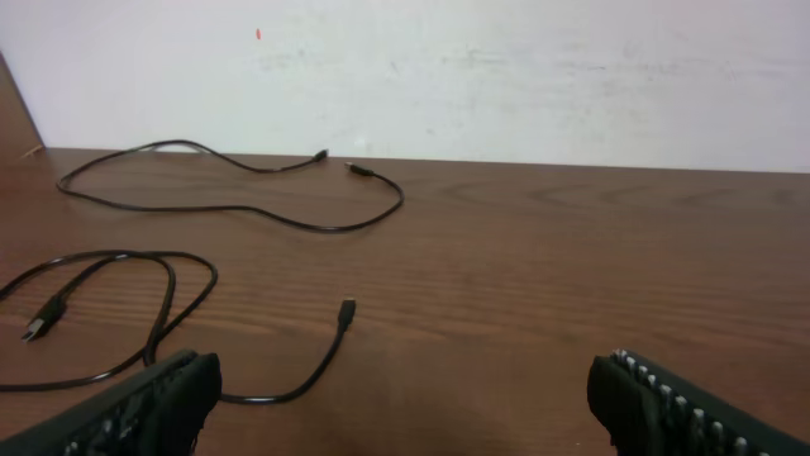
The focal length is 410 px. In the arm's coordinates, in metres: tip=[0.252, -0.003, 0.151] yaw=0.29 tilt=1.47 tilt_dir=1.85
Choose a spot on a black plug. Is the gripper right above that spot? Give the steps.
Black plug: pixel (55, 308)
Going straight down, the gripper lands: below the image
Offset right in the image: about -0.278 m
Offset up in the image: about 0.182 m
Image right, in the arm's axes = (cos(yaw), sin(yaw)) = (cos(0.29), sin(0.29)) = (0.958, 0.286)
Image up, in the arm's axes = (-sin(yaw), cos(yaw)) = (-0.286, 0.958)
Move = offset right * image right + offset up * image up = -0.278 * (0.958, 0.286) + 0.182 * (-0.286, 0.958) = (-0.318, 0.095) m
New position = tip + move = (0.252, -0.003) + (-0.318, 0.095) = (-0.066, 0.092) m
Length of the move = sqrt((-0.318)^2 + 0.095^2) = 0.332 m
Lined up (within 0.02 m)? 0.332 >= 0.02, so no
